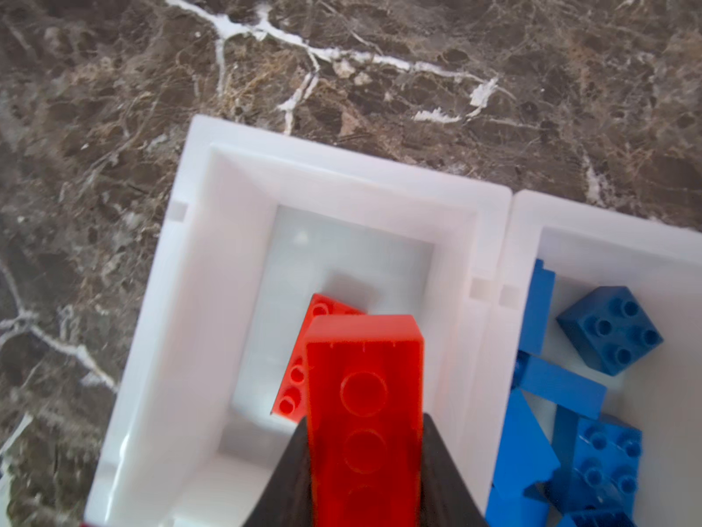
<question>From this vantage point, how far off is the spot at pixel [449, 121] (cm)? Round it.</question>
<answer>About 18 cm.</answer>
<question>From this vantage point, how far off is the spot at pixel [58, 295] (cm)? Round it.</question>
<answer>About 20 cm.</answer>
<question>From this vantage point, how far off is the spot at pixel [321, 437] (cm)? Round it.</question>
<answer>About 8 cm.</answer>
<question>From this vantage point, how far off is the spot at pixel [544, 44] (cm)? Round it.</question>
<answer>About 18 cm.</answer>
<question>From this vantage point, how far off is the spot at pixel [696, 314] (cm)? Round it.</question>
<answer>About 13 cm.</answer>
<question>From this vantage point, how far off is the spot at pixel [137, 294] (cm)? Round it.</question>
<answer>About 19 cm.</answer>
